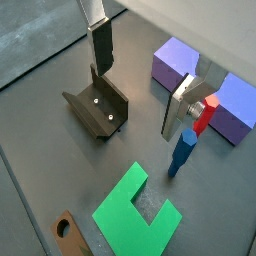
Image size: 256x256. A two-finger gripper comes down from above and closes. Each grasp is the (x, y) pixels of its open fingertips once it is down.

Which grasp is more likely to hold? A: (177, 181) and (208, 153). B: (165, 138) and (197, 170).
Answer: B

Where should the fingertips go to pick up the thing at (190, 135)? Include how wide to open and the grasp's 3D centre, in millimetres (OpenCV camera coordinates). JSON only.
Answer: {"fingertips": [[170, 140], [195, 161]], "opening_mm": 45, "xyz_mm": [90, 27, 244]}

